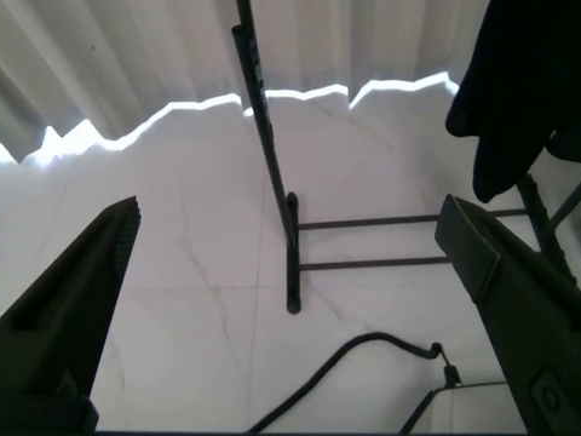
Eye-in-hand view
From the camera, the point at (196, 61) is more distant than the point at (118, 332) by 0.4 metres.
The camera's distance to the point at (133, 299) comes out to 1.2 metres.
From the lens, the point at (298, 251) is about 1.2 metres away.
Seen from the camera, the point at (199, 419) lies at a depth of 1.0 metres.
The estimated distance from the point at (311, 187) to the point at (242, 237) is 0.3 metres.
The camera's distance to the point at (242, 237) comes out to 1.3 metres.
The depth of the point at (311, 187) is 1.4 metres.
